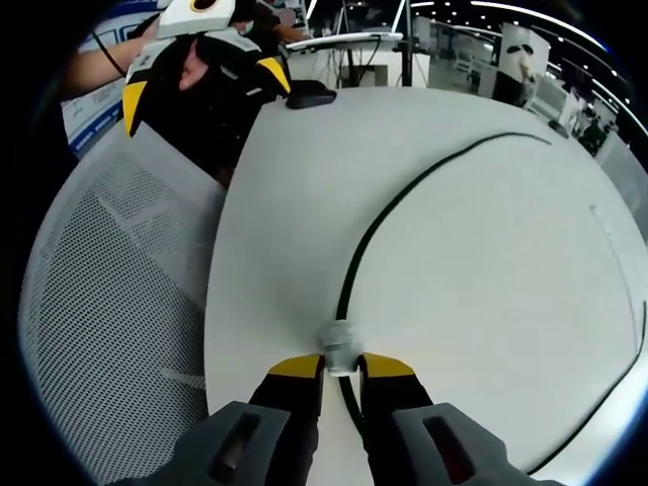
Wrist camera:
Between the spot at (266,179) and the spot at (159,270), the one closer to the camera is the spot at (159,270).
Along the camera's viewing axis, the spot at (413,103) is 0.326 metres out.
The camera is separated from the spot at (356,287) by 0.147 metres.
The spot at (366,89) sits 0.389 metres from the camera.
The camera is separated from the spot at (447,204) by 0.180 metres.
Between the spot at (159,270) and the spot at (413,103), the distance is 0.483 metres.
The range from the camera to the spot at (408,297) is 0.139 metres.
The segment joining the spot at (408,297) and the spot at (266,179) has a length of 0.190 metres.
